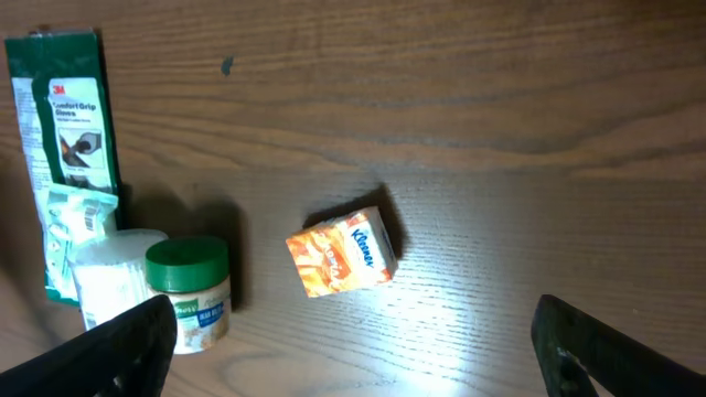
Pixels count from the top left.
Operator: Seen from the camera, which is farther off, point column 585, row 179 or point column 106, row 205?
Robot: Point column 106, row 205.
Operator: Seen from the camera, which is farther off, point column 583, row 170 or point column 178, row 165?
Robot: Point column 178, row 165.
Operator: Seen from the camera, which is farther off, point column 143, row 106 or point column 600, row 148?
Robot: Point column 143, row 106.
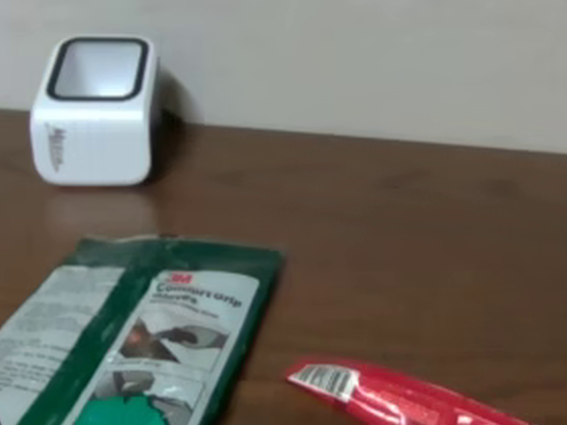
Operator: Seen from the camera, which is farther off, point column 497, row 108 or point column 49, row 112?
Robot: Point column 497, row 108.
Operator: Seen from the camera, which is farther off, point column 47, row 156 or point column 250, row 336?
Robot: Point column 47, row 156.
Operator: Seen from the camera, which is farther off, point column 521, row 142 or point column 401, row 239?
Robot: Point column 521, row 142.
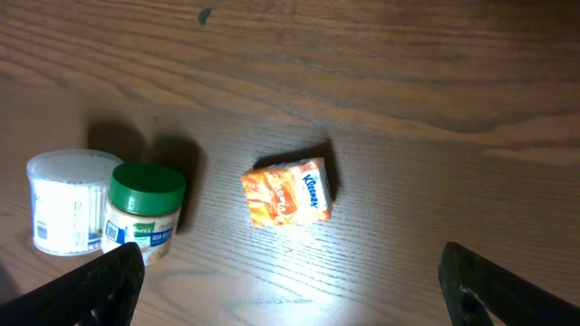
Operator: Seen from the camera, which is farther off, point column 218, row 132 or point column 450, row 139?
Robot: Point column 218, row 132.
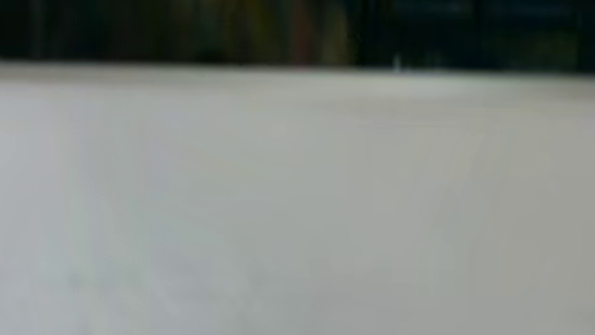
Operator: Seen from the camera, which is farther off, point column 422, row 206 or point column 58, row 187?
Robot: Point column 58, row 187.
